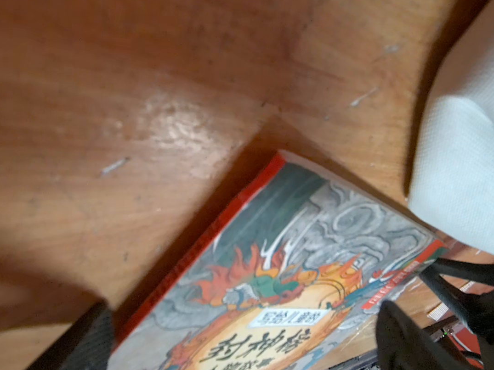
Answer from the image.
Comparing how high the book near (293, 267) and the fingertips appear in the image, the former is higher.
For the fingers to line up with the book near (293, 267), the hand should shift 22 mm right.
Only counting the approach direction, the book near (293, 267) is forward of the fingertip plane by 25 mm.
